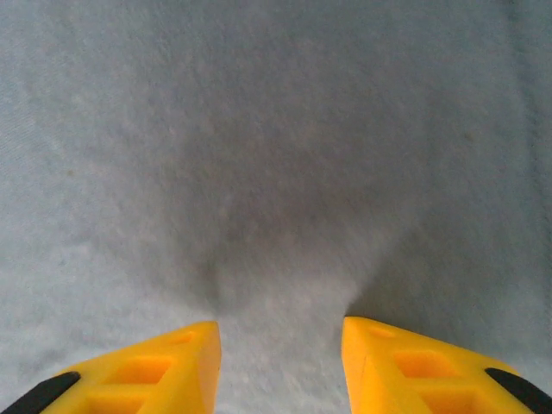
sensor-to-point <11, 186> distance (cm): 10.1
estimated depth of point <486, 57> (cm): 6.1
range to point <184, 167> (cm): 8.5
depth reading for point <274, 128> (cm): 7.5
